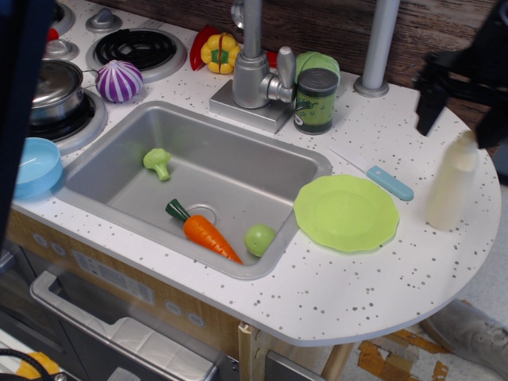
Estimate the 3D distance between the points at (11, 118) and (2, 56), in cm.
1.6
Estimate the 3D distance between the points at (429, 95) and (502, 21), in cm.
7.0
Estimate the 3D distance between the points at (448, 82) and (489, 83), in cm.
2.8
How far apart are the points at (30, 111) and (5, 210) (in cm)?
3.2
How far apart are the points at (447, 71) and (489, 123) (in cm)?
6.6
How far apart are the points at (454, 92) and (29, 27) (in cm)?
33.3
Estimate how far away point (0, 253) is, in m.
0.143
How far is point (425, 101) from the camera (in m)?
0.374
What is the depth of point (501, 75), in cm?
34.4
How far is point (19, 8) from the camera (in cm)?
10.7
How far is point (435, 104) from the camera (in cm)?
37.1
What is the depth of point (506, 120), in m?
0.371
